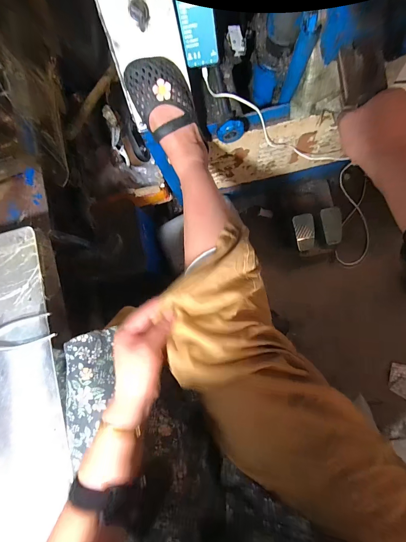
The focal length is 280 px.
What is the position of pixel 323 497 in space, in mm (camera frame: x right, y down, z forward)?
(131, 244, 297)

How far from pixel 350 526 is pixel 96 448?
0.28m

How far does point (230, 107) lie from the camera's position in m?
0.60

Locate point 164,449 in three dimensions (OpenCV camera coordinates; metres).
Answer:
(-0.052, 0.244, 0.376)

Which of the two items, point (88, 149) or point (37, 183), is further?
point (88, 149)

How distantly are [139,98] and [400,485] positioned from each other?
0.68 meters

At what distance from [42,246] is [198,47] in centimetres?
51.1

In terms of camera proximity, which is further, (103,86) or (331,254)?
(331,254)

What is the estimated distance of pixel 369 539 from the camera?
275 mm

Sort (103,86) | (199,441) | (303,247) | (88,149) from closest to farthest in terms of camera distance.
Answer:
(199,441)
(103,86)
(88,149)
(303,247)

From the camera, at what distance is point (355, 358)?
3.878 feet

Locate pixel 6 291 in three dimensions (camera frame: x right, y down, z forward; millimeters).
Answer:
(-320, 33, 449)

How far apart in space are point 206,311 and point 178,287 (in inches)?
1.93

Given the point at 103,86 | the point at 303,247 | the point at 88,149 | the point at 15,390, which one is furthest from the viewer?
the point at 303,247

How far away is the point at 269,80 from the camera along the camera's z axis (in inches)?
25.04

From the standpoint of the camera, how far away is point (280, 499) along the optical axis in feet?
1.01

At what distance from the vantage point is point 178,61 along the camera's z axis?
1.742 ft

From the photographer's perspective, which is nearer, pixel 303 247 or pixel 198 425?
pixel 198 425

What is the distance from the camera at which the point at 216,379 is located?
0.33 meters

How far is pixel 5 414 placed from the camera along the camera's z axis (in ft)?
1.42

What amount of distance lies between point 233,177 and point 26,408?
77.5cm

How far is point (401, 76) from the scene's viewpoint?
51.2 cm

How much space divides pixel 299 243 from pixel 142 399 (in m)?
0.90
